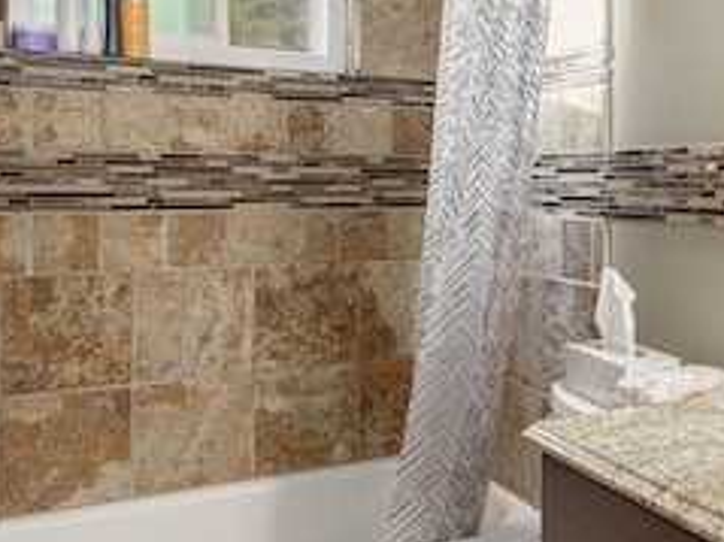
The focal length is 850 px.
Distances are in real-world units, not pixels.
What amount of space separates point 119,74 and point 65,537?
1.23 m

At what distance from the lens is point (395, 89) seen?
2.73m

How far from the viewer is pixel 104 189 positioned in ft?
8.30

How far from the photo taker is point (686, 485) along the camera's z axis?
871 millimetres

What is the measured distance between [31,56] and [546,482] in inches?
74.7

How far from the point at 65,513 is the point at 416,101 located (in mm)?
1498

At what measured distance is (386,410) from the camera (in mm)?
2810

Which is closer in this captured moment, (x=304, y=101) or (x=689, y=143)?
(x=689, y=143)

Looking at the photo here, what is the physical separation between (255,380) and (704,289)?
145cm

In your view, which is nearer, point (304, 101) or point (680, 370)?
point (680, 370)

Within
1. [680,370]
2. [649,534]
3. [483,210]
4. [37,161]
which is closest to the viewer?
[649,534]

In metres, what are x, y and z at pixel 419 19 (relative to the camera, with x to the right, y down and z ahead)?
(0.19, -0.81, 2.72)

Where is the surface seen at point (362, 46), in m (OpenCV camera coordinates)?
(0.01, -0.70, 2.68)

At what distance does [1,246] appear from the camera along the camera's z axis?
2490mm

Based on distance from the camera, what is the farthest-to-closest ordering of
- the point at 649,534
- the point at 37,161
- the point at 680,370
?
1. the point at 37,161
2. the point at 680,370
3. the point at 649,534

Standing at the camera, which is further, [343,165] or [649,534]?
[343,165]

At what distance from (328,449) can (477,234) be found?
1.07m

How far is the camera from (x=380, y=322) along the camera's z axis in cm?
279

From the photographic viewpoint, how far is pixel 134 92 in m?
2.52

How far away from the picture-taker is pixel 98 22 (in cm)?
246

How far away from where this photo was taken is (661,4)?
1.75m

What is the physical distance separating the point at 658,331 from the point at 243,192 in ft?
4.35

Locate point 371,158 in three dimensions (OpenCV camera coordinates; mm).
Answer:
(43, -360, 2740)
